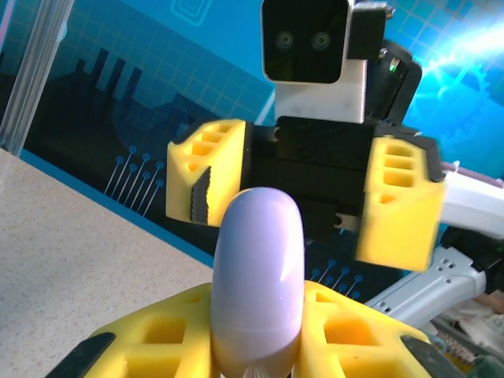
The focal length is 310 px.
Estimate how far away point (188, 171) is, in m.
0.12
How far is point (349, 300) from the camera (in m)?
0.07
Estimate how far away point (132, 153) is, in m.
0.72
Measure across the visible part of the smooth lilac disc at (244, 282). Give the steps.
True span ≈ 1.9 cm
Edges: (212, 281), (303, 284)
Span in the image = √((303 - 212)² + (284 - 281)²) = 91 px
